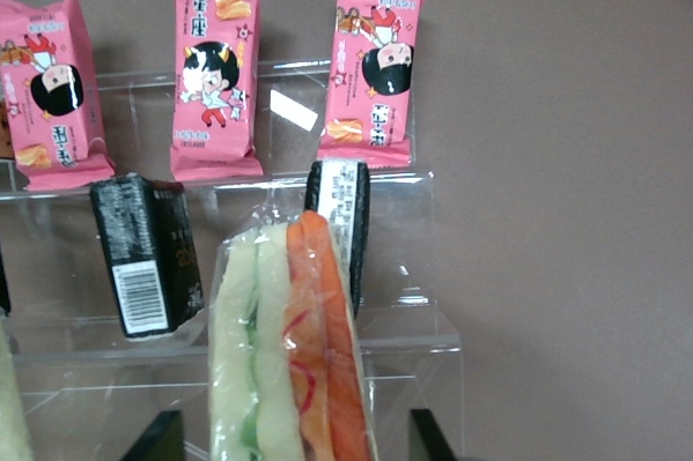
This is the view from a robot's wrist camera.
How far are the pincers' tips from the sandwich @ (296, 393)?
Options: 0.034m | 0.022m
0.022m
